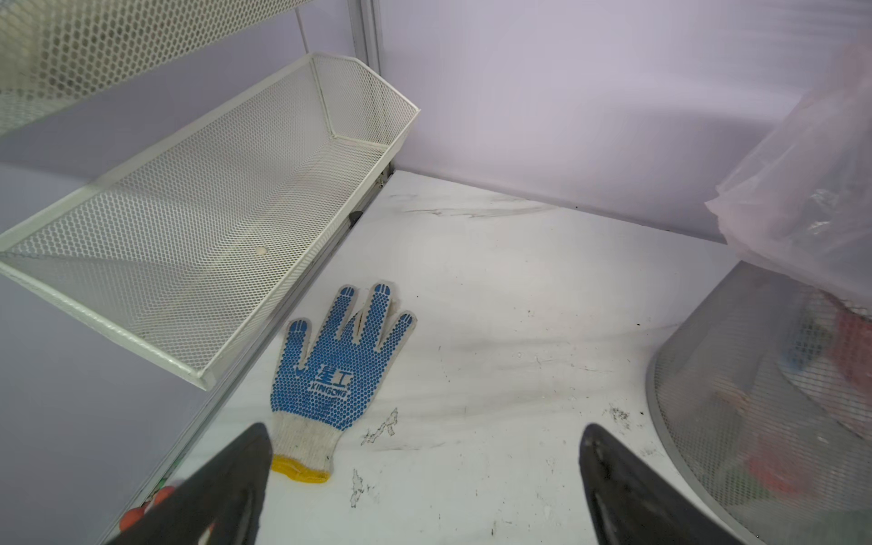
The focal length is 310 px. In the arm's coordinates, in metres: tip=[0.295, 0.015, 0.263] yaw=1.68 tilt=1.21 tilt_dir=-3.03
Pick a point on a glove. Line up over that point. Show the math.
Glove: at (325, 384)
Where the gripper would land: (429, 529)
Offset right in the image ~ -0.117 m
Offset up in the image ~ 0.123 m
Image right, in the arm's axes = (cos(yaw), sin(yaw)) = (cos(1.68), sin(1.68)) = (-0.109, 0.994)
Image up, in the arm's axes = (-sin(yaw), cos(yaw)) = (-0.994, -0.109)
Move = offset right * image right + offset up * image up = -0.117 * (-0.109, 0.994) + 0.123 * (-0.994, -0.109) = (-0.110, -0.130) m
Target = tip + move = (0.295, 0.015) + (-0.110, -0.130) = (0.185, -0.115) m
Distance to move = sqrt((-0.110)**2 + (-0.130)**2) = 0.170 m
Already lined up (within 0.02 m)? 0.170 >= 0.02, so no
